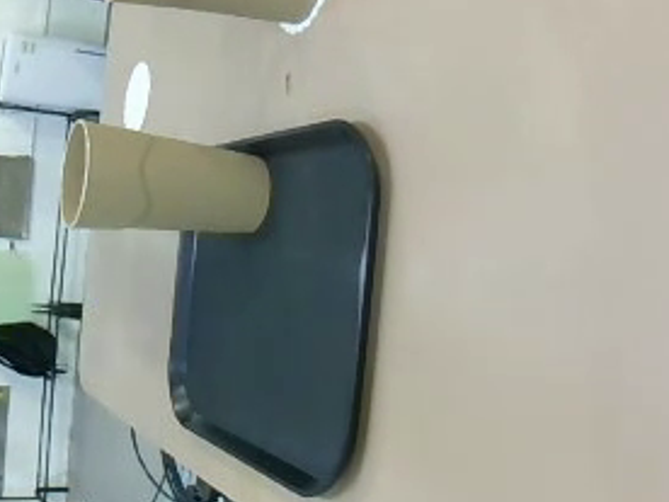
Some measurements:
Operator: in the picture how much farther away the spot at pixel (376, 236) is than the spot at pixel (483, 408)
Robot: around 0.107 metres
Operator: Compared with the spot at pixel (592, 340), is the spot at pixel (321, 469) farther from the camera? Return a boolean.
Robot: true
Operator: farther from camera: the spot at pixel (316, 267) than the spot at pixel (459, 10)? Return a boolean.
Robot: true
